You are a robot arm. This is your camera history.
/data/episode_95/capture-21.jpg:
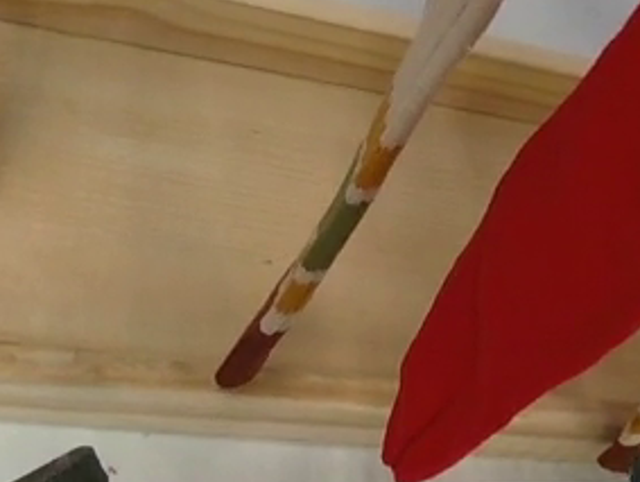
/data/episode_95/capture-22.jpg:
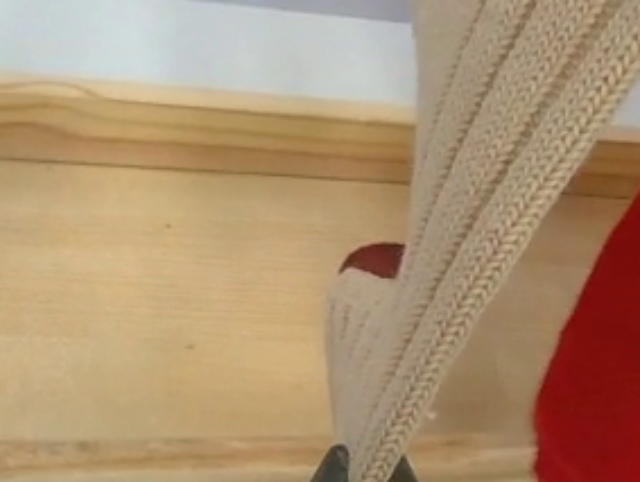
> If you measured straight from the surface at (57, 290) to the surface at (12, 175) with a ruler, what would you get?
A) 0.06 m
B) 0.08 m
B)
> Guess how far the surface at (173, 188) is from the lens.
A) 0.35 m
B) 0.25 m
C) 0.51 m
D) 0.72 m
C)
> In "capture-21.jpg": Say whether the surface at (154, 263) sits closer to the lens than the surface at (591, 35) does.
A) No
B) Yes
B)
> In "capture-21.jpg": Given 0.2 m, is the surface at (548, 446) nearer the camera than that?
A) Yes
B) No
B)
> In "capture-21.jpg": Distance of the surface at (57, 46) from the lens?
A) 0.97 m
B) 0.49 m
B)
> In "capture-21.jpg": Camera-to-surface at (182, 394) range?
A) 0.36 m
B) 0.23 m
A)
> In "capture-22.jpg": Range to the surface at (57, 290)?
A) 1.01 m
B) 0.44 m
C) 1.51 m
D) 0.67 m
B)
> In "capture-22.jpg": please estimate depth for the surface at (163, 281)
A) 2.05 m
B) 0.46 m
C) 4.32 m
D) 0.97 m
B)
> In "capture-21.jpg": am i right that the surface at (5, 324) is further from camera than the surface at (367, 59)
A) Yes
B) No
B)
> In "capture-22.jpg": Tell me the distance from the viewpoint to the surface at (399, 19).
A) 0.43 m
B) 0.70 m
B)
